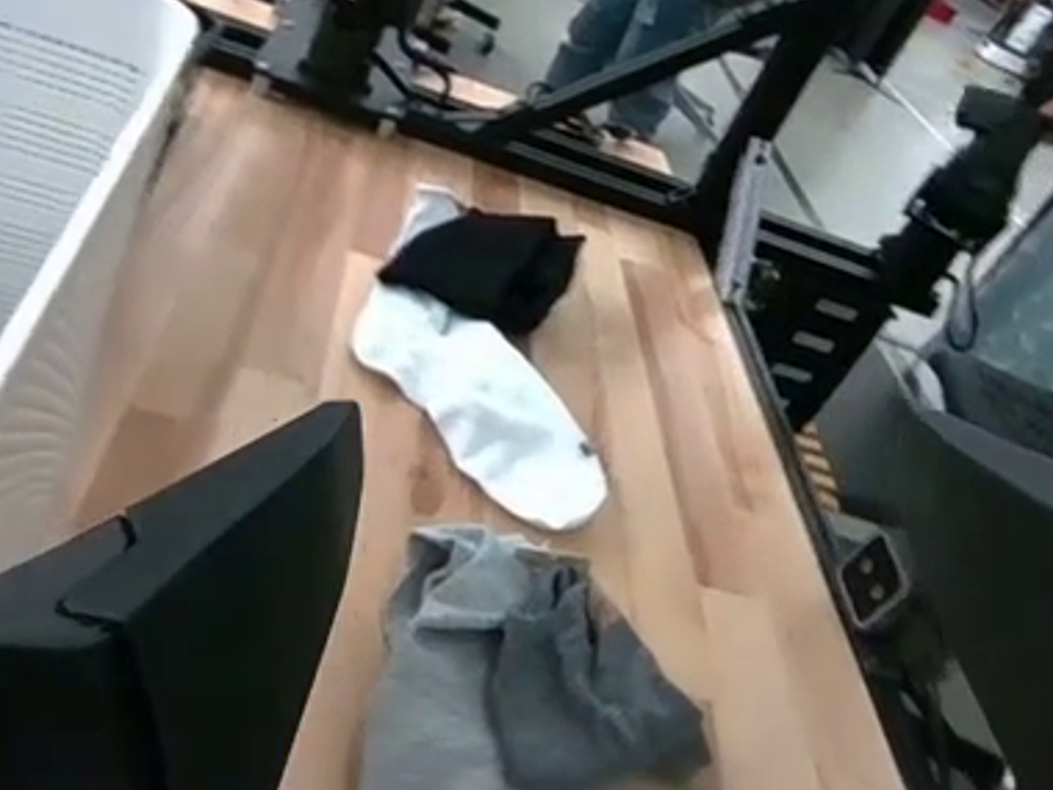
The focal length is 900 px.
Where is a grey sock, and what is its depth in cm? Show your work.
Pixel: (594, 719)
Endpoints: (491, 688), (655, 664)
Size in pixels = sqrt((655 - 491)^2 + (688 - 664)^2) = 166 px
Real size ≈ 6.8 cm
Distance = focal length * real size / size in pixels = 900 * 6.8 / 166 = 36.9 cm
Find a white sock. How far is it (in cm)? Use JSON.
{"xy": [441, 353], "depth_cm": 55.4}
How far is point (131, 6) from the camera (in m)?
0.290
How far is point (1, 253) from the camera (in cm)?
33.1
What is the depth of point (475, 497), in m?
0.485
